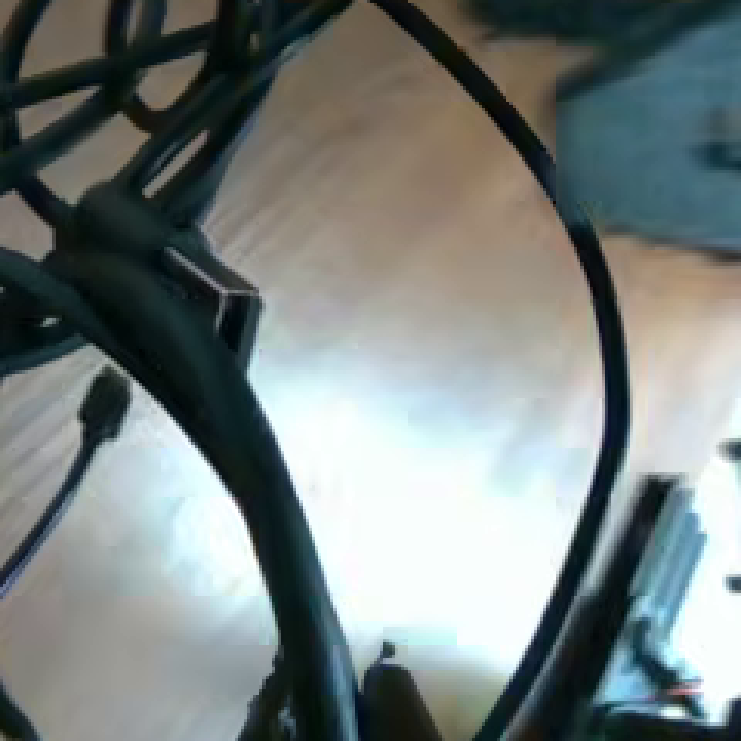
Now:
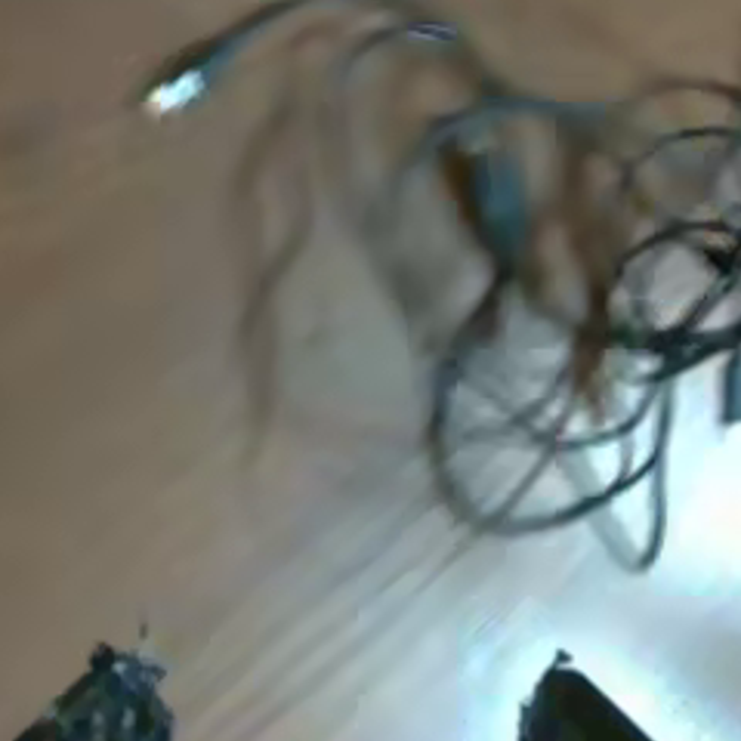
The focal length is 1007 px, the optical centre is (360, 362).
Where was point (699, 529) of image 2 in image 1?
[204, 538]
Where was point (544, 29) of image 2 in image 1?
out of view
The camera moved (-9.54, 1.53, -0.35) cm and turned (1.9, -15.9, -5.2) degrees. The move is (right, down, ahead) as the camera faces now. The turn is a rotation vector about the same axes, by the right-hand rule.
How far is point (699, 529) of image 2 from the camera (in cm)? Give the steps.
Match in image 1: (204, 538)
Lens distortion: small
Without the rotation = (204, 538) rotated by (-1.9, 15.9, 5.2) degrees = (468, 569)
Parallax in x = 468 - 699 = -231 px
Pixels from centre = 468 - 360 = 108 px
Depth = (focal length * move right - pixels from centre * move ahead) / parallax = (1007 * (-9.54) - 108 * (-0.35)) / (-231) = (-9606.78 - (-37.8)) / (-231) = -9568.98 / (-231) = 41.4 cm
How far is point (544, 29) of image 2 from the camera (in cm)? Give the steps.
Match in image 1: out of view, so can't triangulate
Depth: about 38.7 cm
